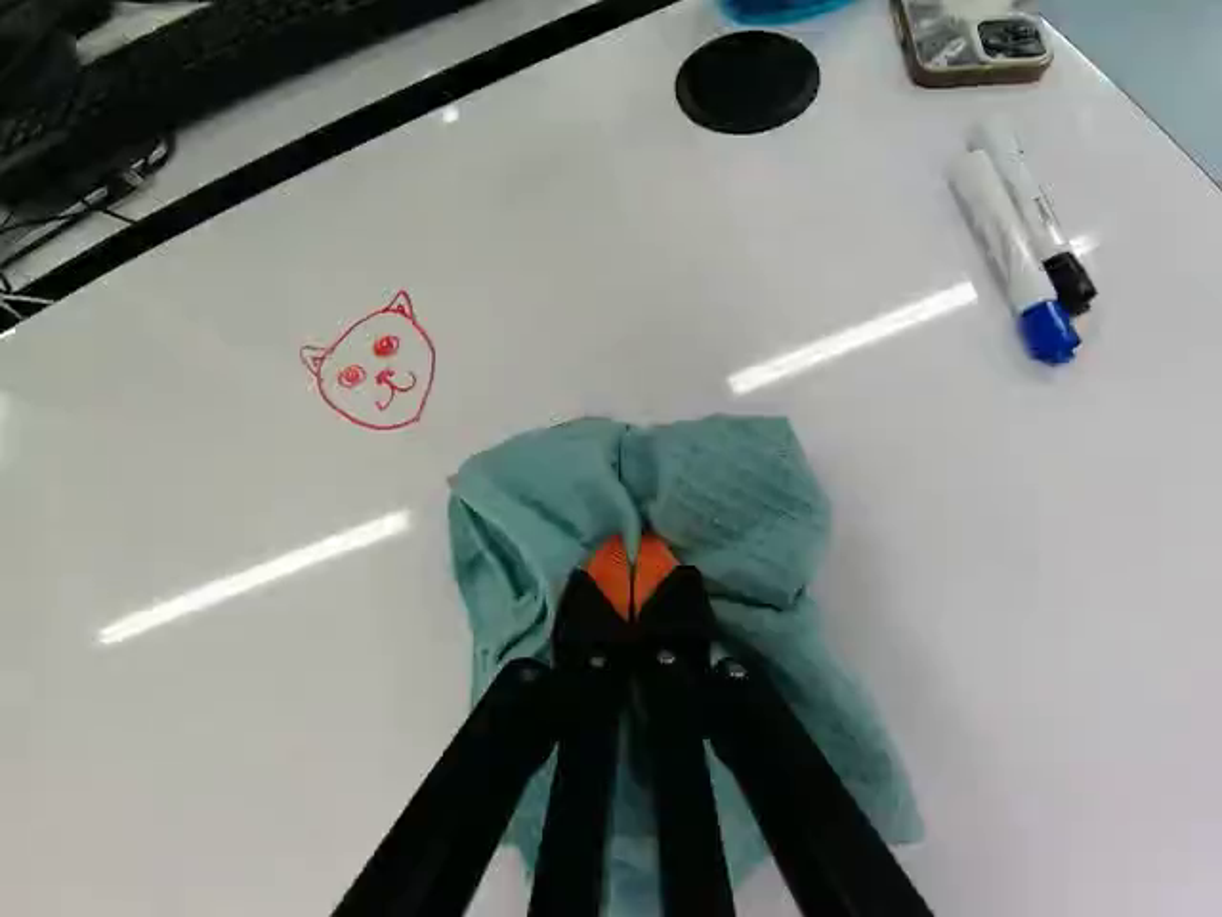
**Question:** Kindly provide the distance between the towel and the small case.
(A) 54.8cm (B) 12.0cm (C) 33.0cm (D) 19.9cm
**Answer:** C

**Question:** What gripper opening do I need for the red cat-face drawing?
(A) 10.7cm (B) 4.8cm (C) 7.2cm (D) 3.2cm
**Answer:** C

**Question:** If you measured straight from the black disc to the red cat-face drawing with a ruler, what would you get?
(A) 63.7cm (B) 29.4cm
**Answer:** B

